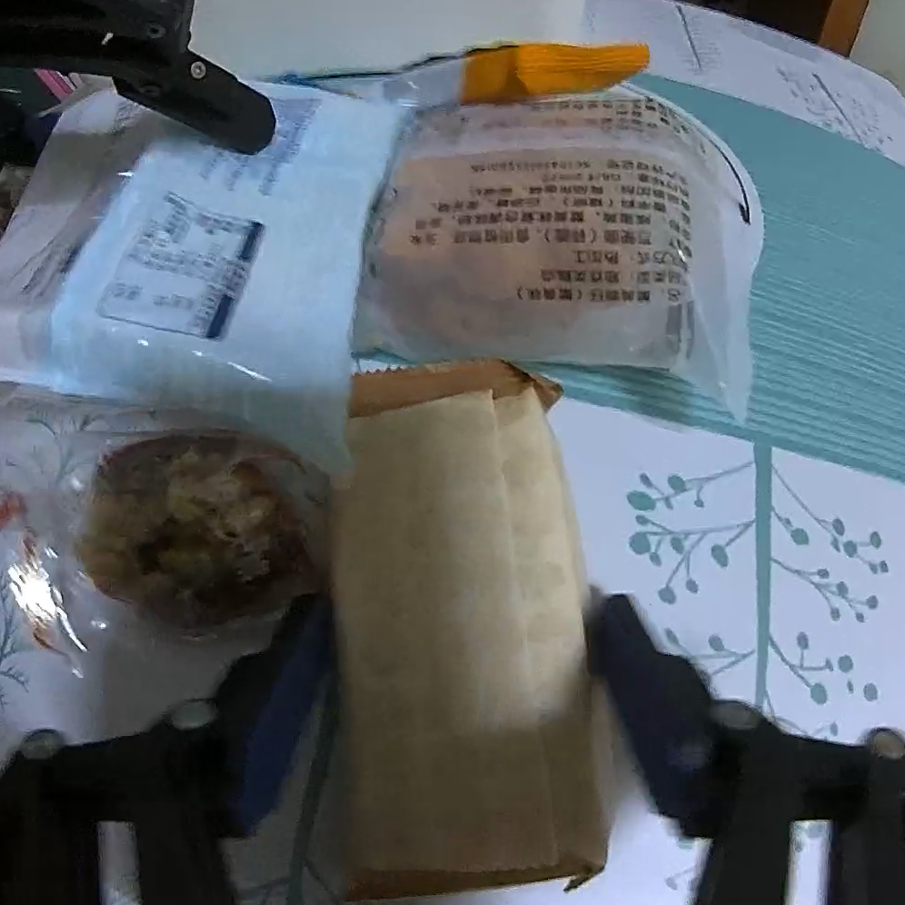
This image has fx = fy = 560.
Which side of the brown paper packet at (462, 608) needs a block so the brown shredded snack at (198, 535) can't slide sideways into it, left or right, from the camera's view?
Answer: Left
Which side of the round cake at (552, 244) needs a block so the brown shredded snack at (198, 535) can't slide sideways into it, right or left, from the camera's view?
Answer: Left
